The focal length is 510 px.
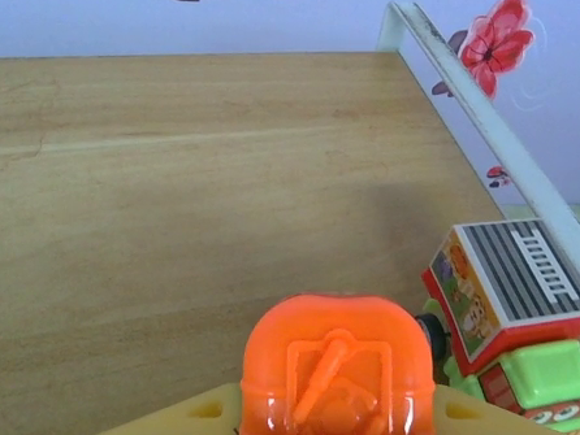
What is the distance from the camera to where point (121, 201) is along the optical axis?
16.2 cm

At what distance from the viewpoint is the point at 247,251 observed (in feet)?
0.508

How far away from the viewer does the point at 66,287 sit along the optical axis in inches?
5.54

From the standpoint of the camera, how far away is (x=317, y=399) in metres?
0.065

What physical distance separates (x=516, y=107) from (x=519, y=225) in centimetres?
47.2

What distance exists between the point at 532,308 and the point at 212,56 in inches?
6.51

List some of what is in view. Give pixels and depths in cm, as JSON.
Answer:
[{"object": "orange-topped toy truck", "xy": [336, 399], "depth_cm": 6.5}, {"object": "shelf", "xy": [146, 196], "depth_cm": 16.4}]

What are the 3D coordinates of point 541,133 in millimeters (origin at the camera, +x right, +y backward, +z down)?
(291, -570, -98)

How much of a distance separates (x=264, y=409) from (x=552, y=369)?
0.071 meters

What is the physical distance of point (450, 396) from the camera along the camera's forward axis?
8.3cm

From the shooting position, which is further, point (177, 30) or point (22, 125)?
point (177, 30)

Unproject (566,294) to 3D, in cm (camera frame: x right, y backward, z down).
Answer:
(6.2, -11.1, 1.7)

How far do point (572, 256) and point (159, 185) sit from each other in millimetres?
126

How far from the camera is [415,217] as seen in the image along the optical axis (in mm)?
171

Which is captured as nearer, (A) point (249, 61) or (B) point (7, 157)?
(B) point (7, 157)

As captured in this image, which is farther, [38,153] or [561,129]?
[561,129]

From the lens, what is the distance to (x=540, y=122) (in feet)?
1.828

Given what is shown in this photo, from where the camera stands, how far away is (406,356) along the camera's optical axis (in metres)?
0.068
